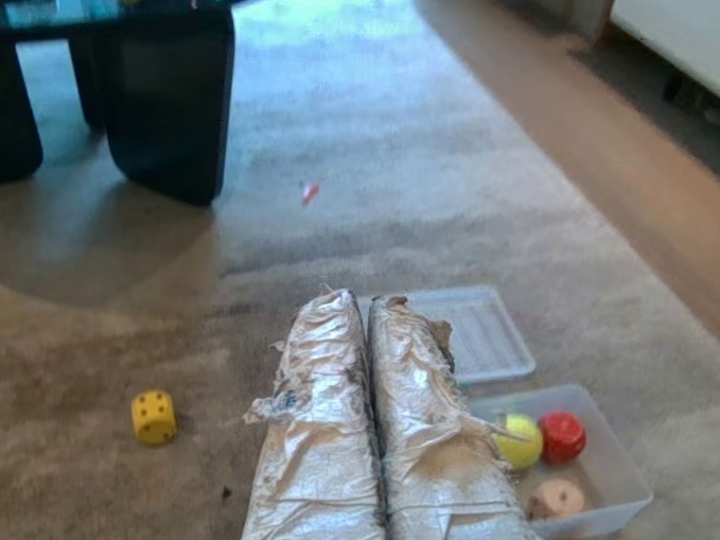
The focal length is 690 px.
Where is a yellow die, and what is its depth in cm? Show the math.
Location: (153, 405)
Edges: (150, 390), (157, 445)
Apparent size = √((157 - 150)² + (445 - 390)²) = 55 px
Real size ≈ 7.0 cm
Depth = focal length × real size / apparent size = 690 × 7.0 / 55 = 87.8 cm
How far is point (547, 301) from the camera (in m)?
1.101
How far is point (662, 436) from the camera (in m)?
0.922
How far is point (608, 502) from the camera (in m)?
0.846
